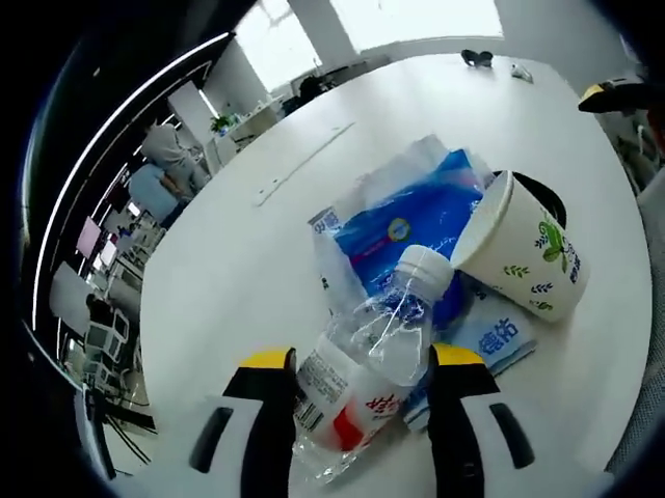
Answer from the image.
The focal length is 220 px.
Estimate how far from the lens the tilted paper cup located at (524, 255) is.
I'd estimate 8.2 centimeters.
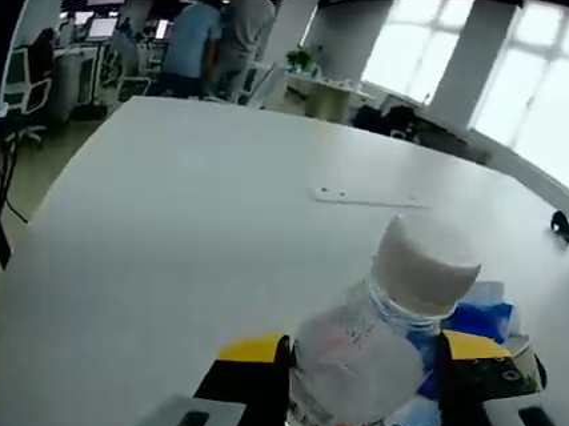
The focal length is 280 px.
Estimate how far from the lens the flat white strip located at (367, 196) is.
I'd estimate 52.7 centimeters.
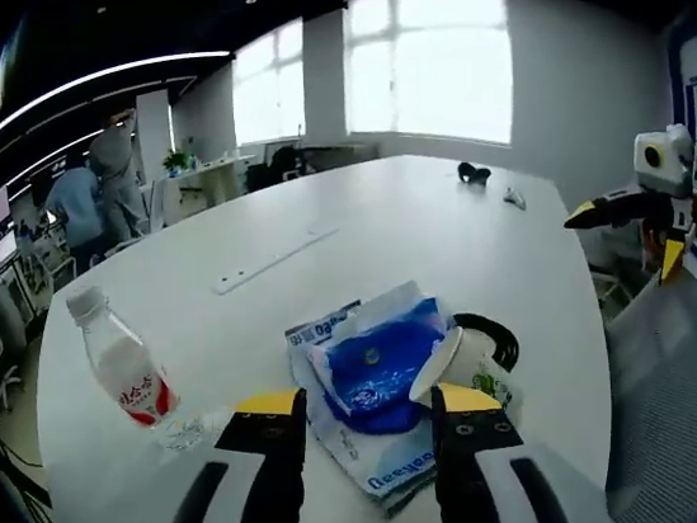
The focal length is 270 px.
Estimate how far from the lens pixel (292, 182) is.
I'd estimate 116.5 centimeters.
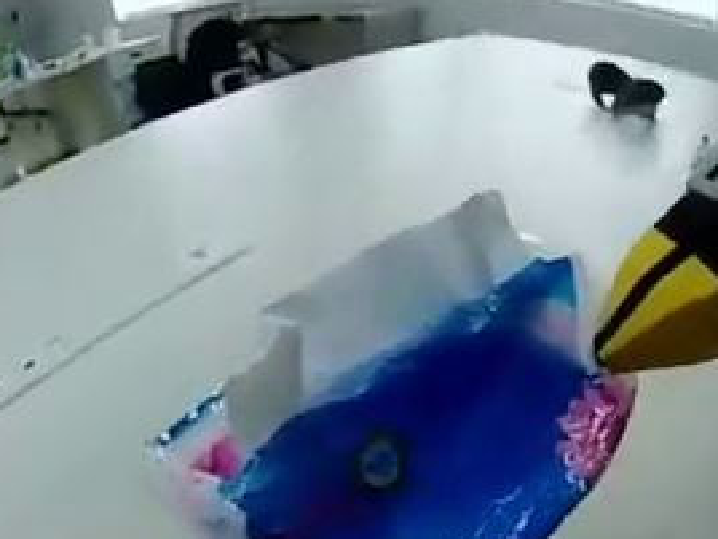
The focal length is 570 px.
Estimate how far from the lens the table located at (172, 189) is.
I'd estimate 71.5 centimeters.
